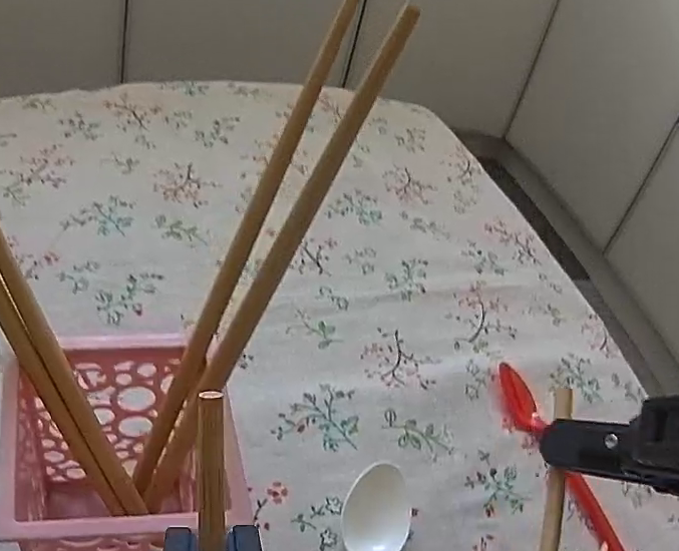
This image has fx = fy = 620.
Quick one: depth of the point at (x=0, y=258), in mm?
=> 181 mm.
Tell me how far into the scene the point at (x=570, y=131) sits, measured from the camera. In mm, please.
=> 1167 mm.
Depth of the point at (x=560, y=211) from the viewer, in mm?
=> 1236 mm.
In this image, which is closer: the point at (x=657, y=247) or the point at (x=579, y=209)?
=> The point at (x=657, y=247).
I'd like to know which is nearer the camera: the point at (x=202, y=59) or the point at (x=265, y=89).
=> The point at (x=265, y=89).
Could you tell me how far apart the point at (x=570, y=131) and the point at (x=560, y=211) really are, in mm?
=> 170 mm.
